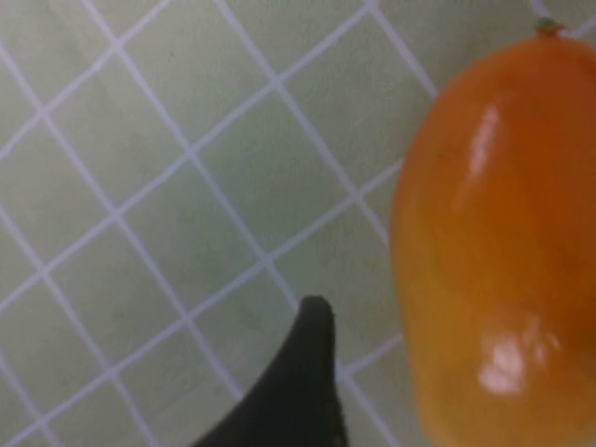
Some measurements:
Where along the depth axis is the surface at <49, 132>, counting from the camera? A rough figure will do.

~9 inches

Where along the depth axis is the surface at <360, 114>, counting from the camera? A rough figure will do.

~8 inches

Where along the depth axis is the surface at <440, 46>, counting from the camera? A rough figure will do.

~8 inches

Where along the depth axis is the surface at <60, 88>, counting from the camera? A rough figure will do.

~9 inches

